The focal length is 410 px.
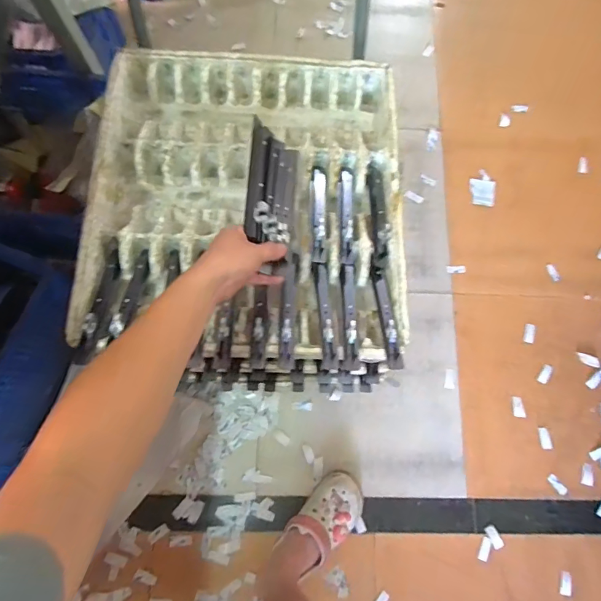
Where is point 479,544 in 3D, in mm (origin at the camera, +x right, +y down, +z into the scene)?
(398, 543, 904)

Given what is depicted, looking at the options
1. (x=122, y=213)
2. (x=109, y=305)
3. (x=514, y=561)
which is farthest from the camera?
(x=514, y=561)

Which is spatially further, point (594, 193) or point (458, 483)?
point (594, 193)

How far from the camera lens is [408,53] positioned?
118.8cm

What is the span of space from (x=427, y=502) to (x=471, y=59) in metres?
1.260

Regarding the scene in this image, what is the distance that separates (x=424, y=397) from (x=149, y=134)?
80.5 cm

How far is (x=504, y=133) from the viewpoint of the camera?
1.145 metres

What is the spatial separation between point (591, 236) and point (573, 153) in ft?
0.817

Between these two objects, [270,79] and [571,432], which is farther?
[571,432]

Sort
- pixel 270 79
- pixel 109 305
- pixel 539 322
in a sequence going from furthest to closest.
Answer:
1. pixel 539 322
2. pixel 270 79
3. pixel 109 305

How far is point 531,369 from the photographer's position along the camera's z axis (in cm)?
100.7

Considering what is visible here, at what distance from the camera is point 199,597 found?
2.816 feet

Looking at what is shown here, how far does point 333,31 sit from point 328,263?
930 millimetres

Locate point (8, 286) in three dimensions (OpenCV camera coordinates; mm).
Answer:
(-688, -34, 957)

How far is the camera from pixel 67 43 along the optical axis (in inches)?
31.39

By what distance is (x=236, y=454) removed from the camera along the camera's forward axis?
3.064 ft

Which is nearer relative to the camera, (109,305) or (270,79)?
(109,305)

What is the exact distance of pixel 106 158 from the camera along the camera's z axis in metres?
0.659

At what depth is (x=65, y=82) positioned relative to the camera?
2.952 feet

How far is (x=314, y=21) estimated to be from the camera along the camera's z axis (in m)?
1.204

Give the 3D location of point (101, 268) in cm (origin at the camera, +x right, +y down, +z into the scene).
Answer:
(-30.8, -4.9, 62.7)

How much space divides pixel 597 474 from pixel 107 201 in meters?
1.173

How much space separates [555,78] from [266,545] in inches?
57.79
